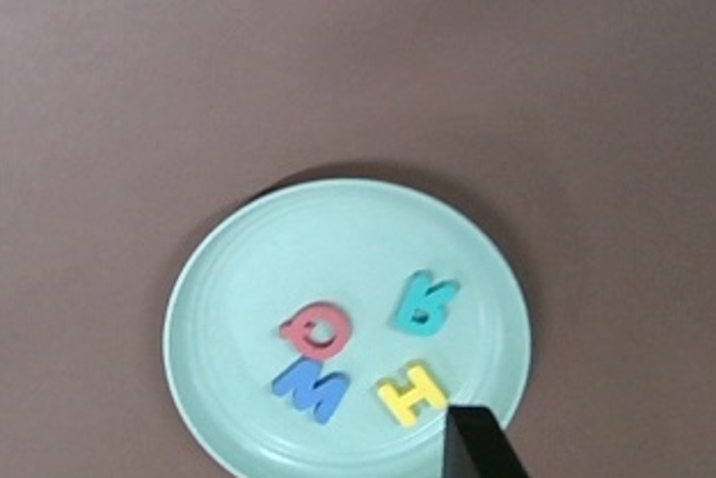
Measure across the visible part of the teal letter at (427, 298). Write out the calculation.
Physical size ≈ 3.5 cm
Opposite edges: (411, 333), (437, 277)
Size in the image = sqrt((437 - 411)^2 + (333 - 277)^2) = 62 px
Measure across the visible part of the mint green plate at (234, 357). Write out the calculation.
Physical size ≈ 20.1 cm
Opposite edges: (221, 465), (468, 218)
Size in the image = sqrt((468 - 221)^2 + (465 - 218)^2) = 349 px
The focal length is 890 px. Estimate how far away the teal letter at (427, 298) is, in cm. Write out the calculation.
Depth = focal length * physical size / size in the image = 890 * 3.5 / 62 = 50.2 cm
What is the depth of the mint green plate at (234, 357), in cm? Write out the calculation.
Depth = focal length * physical size / size in the image = 890 * 20.1 / 349 = 51.3 cm
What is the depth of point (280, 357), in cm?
51.2
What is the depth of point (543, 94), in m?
0.475
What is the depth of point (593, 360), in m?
0.506
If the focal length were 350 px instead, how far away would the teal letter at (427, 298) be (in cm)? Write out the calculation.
Depth = focal length * physical size / size in the image = 350 * 3.5 / 62 = 19.8 cm
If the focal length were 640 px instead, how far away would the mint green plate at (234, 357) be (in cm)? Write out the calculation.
Depth = focal length * physical size / size in the image = 640 * 20.1 / 349 = 36.9 cm
